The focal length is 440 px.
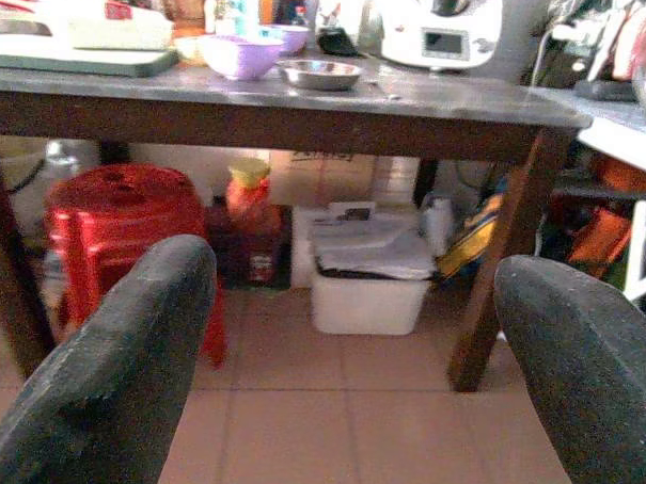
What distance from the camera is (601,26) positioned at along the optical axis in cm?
101.4

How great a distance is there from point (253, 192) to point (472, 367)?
0.773m

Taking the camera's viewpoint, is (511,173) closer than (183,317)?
No

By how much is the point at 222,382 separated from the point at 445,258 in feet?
2.313

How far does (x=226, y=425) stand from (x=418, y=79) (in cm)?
87.1

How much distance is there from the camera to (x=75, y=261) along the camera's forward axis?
2.834 feet

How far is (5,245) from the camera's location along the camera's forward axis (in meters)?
0.834

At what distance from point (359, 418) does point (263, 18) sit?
1.047 meters

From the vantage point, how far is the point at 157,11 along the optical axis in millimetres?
1131

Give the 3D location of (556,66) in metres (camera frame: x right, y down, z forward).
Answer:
(0.617, -0.464, 1.117)

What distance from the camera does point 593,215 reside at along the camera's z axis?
3.917 ft

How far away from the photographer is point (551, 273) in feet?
0.280

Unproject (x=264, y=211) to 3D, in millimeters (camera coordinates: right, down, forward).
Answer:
(-180, -93, 1318)

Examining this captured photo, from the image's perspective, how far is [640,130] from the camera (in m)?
0.640

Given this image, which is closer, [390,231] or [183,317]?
[183,317]

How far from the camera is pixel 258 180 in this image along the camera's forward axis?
1284 mm

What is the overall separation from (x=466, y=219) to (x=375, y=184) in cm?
29.0

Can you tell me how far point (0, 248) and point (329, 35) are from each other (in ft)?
3.001

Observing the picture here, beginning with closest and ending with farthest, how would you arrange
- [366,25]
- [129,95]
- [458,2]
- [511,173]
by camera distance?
[129,95], [511,173], [458,2], [366,25]

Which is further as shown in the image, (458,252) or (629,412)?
(458,252)

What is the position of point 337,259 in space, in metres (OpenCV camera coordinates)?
(0.039, 0.046, 1.132)

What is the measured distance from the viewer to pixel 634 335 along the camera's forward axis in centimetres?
6.8

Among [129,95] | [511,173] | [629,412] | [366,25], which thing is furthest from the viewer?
[366,25]
